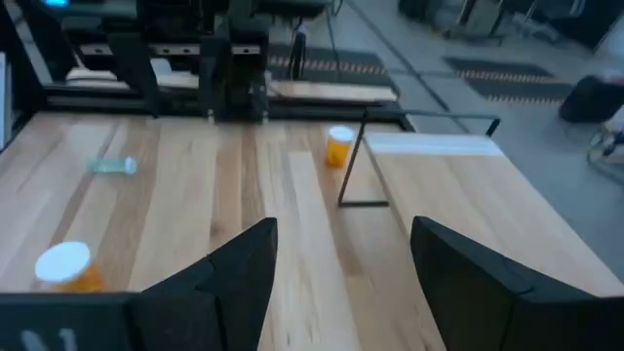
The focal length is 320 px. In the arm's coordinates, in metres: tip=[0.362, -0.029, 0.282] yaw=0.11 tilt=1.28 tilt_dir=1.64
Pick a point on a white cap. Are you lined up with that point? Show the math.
White cap: pixel (63, 261)
Spot straight below the gripper: below the picture
Error right in the picture ≈ -0.236 m
Error up in the picture ≈ 0.118 m
Picture right, in the arm's axes = (cos(yaw), sin(yaw)) = (cos(0.11), sin(0.11)) = (0.994, 0.110)
Picture up, in the arm's axes = (-sin(yaw), cos(yaw)) = (-0.110, 0.994)
Move = error right × picture right + error up × picture up = -0.236 × (0.994, 0.110) + 0.118 × (-0.110, 0.994) = (-0.248, 0.091) m
New position = tip + move = (0.362, -0.029) + (-0.248, 0.091) = (0.114, 0.062) m
Distance to move = √((-0.248)² + 0.091²) = 0.264 m
Lined up (within 0.02 m)? 0.264 ≥ 0.02, so no
